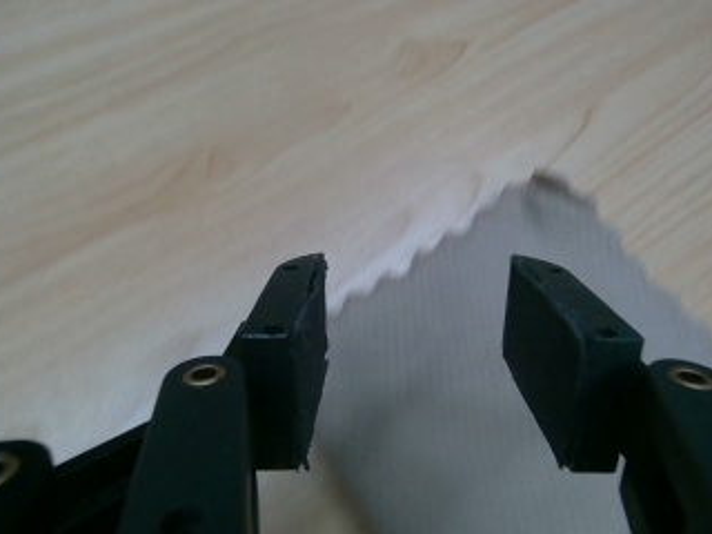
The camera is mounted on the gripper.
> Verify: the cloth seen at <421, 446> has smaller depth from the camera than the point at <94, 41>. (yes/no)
yes
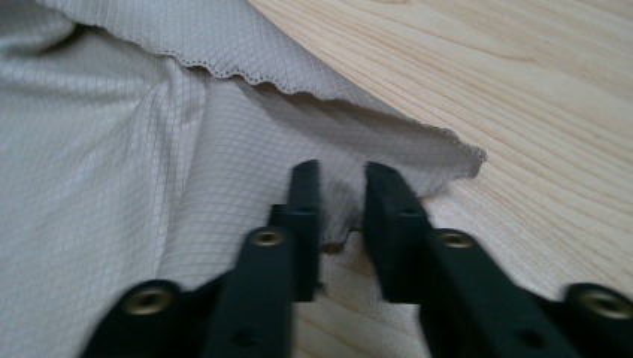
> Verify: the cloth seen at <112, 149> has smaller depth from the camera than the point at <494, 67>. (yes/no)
yes
